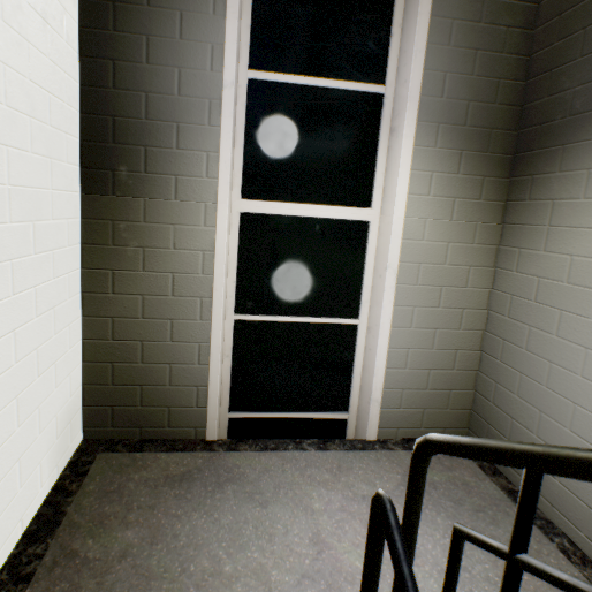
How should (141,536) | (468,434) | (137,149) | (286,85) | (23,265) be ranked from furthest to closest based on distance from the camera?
(468,434)
(286,85)
(137,149)
(141,536)
(23,265)

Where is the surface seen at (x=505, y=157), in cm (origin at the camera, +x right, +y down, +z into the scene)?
(151, -102, 273)

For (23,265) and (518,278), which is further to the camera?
(518,278)

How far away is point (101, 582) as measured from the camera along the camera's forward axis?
1.73m

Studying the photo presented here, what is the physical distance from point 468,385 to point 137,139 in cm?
307

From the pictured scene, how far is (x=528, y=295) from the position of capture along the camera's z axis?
262 centimetres

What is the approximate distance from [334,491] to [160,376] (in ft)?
4.59

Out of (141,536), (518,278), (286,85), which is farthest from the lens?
(518,278)

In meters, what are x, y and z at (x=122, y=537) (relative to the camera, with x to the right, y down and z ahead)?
(-0.91, 1.25, 1.95)

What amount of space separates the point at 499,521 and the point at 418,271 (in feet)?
5.28

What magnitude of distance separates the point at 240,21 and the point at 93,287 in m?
2.03

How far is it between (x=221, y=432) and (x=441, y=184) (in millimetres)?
2536

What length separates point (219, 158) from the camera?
2351 mm

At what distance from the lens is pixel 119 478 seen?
234 cm

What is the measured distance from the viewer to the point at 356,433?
3200 mm

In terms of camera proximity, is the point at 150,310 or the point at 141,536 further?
the point at 150,310

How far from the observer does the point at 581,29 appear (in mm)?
2226

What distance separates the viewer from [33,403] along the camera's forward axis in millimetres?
1898

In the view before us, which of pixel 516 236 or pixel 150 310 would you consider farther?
pixel 516 236

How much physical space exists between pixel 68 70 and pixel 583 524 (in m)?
3.88

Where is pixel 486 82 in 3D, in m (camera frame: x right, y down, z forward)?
(1.32, -1.50, 2.58)

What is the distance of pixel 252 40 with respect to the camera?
7.87ft

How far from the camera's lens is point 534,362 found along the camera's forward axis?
257cm
